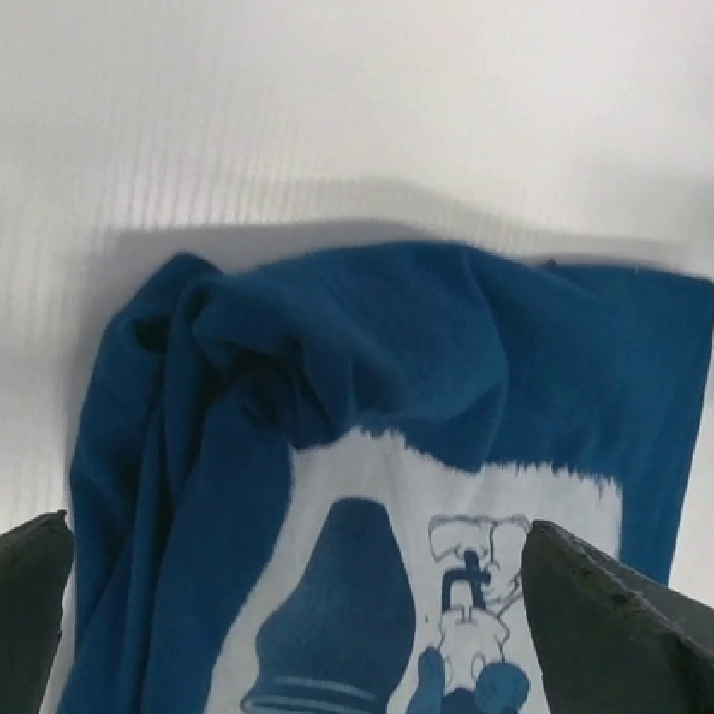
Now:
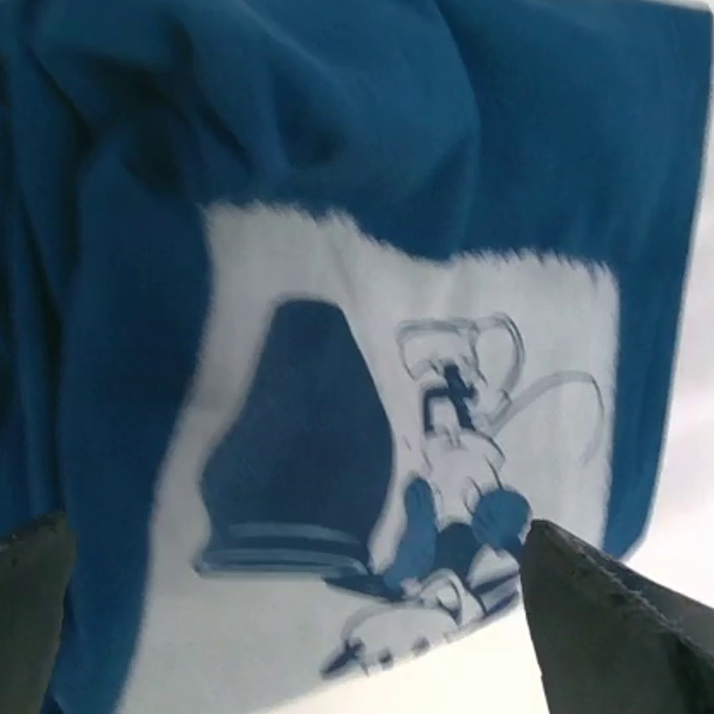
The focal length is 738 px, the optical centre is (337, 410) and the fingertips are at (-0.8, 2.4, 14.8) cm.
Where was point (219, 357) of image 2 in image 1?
[287, 547]
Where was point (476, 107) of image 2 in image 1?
[507, 362]
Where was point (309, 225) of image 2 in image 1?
[367, 440]
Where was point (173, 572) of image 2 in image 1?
[225, 710]
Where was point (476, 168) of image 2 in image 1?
[505, 404]
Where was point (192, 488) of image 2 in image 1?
[250, 644]
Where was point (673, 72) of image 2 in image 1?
[678, 330]
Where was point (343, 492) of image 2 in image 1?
[370, 656]
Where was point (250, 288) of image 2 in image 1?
[317, 493]
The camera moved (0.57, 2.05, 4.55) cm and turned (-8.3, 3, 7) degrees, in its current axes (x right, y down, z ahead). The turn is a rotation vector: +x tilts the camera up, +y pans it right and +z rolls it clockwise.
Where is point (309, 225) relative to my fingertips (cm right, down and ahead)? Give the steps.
Same point in image 1: (367, 440)
Lens distortion: small
With the camera's turn undone = (367, 440) rotated by (8.3, -3, -7) degrees = (325, 332)
Shift in y = 332 - 225 = 107 px
Pixels from centre = 332 - 410 = -78 px
Depth = (focal length * move down - pixels from centre * move ahead) / shift = (738 * 2.05 - (-78) * 4.55) / 107 = (1512.9 - (-354.9)) / 107 = 1867.8 / 107 = 17.5 cm
Right of the camera = (x - centre x) * depth / focal length = (309 - 337) * 17.5 / 738 = -0.7 cm
Down from the camera = (y - centre y) * depth / focal length = (225 - 410) * 17.5 / 738 = -4.4 cm
Offset = (right, down, depth) - fingertips = (-0.7, -4.4, 17.5) - (-0.8, 2.4, 14.8) = (0.1, -6.8, 2.7) cm
Between the fingers? no
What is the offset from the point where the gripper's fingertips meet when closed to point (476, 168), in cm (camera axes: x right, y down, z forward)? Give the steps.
Same point in image 1: (505, 404)
Lens distortion: small
With the camera's turn undone = (505, 404) rotated by (8.3, -3, -7) degrees = (458, 279)
Shift in y = 279 - 168 = 111 px
Pixels from centre = 279 - 410 = -131 px
Depth = (focal length * move down - pixels from centre * move ahead) / shift = (738 * 2.05 - (-131) * 4.55) / 111 = (1512.9 - (-596.05)) / 111 = 2108.95 / 111 = 19.0 cm
Right of the camera = (x - centre x) * depth / focal length = (476 - 337) * 19.0 / 738 = 3.6 cm
Down from the camera = (y - centre y) * depth / focal length = (168 - 410) * 19.0 / 738 = -6.2 cm
Offset = (right, down, depth) - fingertips = (3.6, -6.2, 19.0) - (-0.8, 2.4, 14.8) = (4.4, -8.6, 4.2) cm
Between the fingers? no
